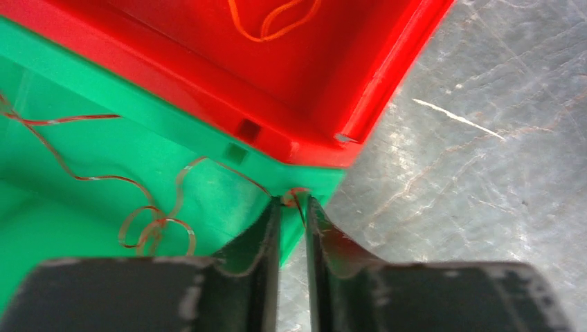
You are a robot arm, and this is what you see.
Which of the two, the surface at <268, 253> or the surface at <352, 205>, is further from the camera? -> the surface at <352, 205>
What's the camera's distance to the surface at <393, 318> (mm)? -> 30mm
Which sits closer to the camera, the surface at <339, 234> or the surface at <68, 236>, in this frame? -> the surface at <339, 234>
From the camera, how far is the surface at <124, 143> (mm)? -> 173mm
